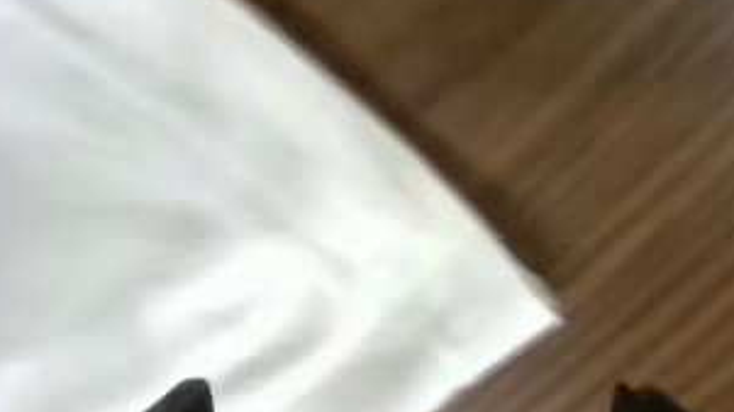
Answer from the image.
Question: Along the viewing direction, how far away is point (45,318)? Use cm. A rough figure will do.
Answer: 17 centimetres

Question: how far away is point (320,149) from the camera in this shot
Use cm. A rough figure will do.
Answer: 15 centimetres

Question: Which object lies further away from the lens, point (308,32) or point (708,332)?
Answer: Point (708,332)

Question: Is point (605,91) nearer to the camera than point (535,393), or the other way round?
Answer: Point (605,91)

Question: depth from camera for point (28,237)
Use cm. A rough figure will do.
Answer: 16 centimetres

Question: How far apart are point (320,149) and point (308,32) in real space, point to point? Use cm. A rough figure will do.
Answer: 2 centimetres

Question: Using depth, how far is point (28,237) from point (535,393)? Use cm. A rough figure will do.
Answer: 11 centimetres

